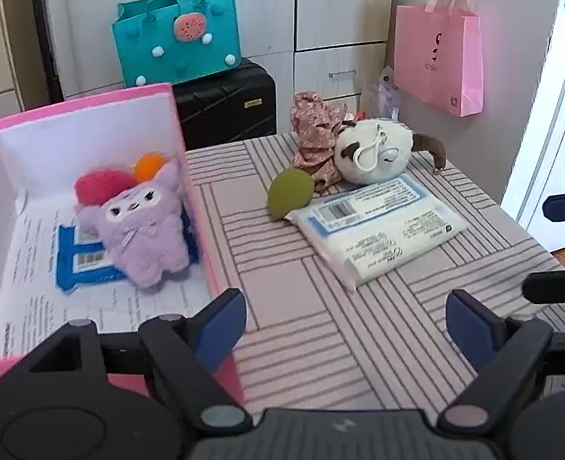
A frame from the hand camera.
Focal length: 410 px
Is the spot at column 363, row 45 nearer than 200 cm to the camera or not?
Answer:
Yes
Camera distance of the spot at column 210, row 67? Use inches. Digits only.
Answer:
37.5
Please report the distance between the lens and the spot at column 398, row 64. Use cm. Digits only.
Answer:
112.0
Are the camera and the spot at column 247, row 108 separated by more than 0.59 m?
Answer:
Yes
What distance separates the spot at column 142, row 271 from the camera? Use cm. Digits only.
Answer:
30.2
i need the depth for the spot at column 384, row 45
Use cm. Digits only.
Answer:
128.1
